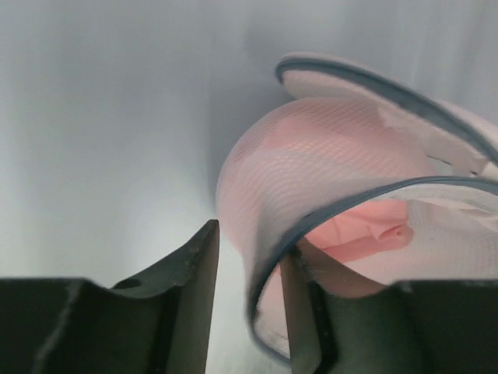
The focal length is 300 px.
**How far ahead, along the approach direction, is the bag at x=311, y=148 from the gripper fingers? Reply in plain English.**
The along-axis distance from the fingertips to the bag at x=311, y=148 works out to 4.3 centimetres.

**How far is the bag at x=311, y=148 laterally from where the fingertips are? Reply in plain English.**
Taken left-right from the claw, the bag at x=311, y=148 is located 3.7 centimetres to the right.

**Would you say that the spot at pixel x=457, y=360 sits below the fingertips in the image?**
Yes.

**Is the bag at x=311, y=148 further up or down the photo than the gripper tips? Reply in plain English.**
The bag at x=311, y=148 is further up in the photo.

